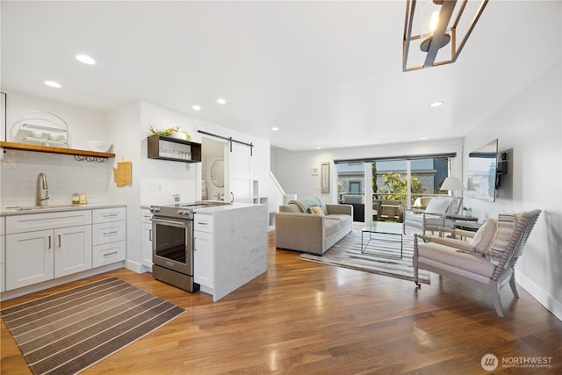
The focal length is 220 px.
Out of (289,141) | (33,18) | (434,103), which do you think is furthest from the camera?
(289,141)

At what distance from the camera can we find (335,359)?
1.53m

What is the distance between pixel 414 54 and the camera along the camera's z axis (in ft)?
6.36

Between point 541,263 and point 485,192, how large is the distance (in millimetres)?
1420

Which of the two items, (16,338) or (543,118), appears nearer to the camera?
(16,338)

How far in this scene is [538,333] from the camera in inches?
70.5

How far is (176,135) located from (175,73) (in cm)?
103

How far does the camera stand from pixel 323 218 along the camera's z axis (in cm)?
379

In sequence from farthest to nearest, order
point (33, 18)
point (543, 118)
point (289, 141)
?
point (289, 141)
point (543, 118)
point (33, 18)

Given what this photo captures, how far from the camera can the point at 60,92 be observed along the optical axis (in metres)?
2.79

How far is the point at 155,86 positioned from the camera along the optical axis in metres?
2.63

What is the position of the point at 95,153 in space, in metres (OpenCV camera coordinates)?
(-2.54, -0.47, 3.06)

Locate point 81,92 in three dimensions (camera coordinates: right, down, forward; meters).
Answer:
(-2.49, -1.18, 2.79)

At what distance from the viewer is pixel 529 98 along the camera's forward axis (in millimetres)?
2561

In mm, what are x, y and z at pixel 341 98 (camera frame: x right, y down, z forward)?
(795, -1172, 2963)

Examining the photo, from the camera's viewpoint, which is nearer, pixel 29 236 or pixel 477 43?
pixel 477 43

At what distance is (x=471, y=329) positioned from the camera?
1.84 m

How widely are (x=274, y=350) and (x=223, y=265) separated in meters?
1.01

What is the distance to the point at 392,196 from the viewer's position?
6.36 m

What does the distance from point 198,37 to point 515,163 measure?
3848mm

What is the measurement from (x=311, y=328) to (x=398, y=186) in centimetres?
545

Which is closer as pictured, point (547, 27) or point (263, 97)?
point (547, 27)

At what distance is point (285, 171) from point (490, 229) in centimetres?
589
